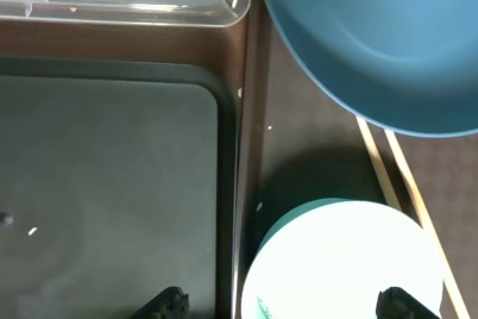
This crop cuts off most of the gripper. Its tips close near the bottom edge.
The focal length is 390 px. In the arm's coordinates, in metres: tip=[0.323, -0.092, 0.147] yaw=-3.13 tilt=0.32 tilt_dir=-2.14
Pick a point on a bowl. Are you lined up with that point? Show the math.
Bowl: at (338, 277)
Where the gripper would land: (235, 179)
Offset right in the image ≈ 0.069 m
Offset up in the image ≈ -0.071 m
Image right, in the arm's axes = (cos(yaw), sin(yaw)) = (cos(-3.13), sin(-3.13)) = (-1.000, -0.012)
Image up, in the arm's axes = (-sin(yaw), cos(yaw)) = (0.012, -1.000)
Move = offset right × image right + offset up × image up = 0.069 × (-1.000, -0.012) + (-0.071) × (0.012, -1.000) = (-0.070, 0.070) m
Target = tip + move = (0.323, -0.092) + (-0.070, 0.070) = (0.253, -0.022) m
Length of the move = √((-0.070)² + 0.070²) = 0.099 m
Lined up (within 0.02 m)? 0.099 ≥ 0.02, so no
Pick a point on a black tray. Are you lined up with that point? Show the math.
Black tray: at (30, 232)
Where the gripper would land: (235, 179)
Offset right in the image ≈ -0.123 m
Offset up in the image ≈ -0.031 m
Image right, in the arm's axes = (cos(yaw), sin(yaw)) = (cos(-3.13), sin(-3.13)) = (-1.000, -0.012)
Image up, in the arm's axes = (-sin(yaw), cos(yaw)) = (0.012, -1.000)
Move = offset right × image right + offset up × image up = -0.123 × (-1.000, -0.012) + (-0.031) × (0.012, -1.000) = (0.123, 0.032) m
Target = tip + move = (0.323, -0.092) + (0.123, 0.032) = (0.446, -0.060) m
Length of the move = √(0.123² + 0.032²) = 0.127 m
Lined up (within 0.02 m)? 0.127 ≥ 0.02, so no
